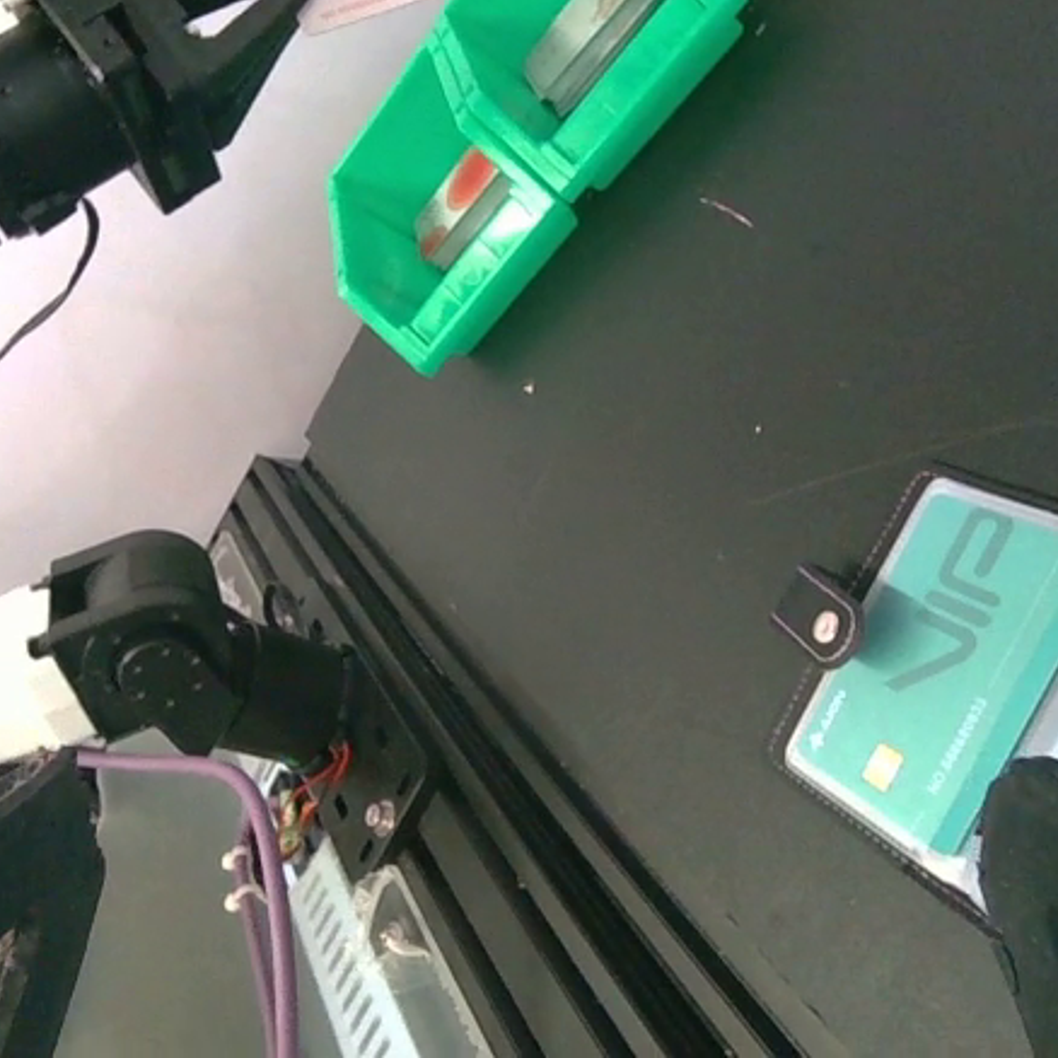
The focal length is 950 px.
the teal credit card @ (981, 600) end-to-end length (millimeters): 89
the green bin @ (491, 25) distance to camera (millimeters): 557
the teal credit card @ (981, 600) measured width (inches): 2.0
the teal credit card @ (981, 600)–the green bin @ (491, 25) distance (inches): 17.8
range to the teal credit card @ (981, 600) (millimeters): 248
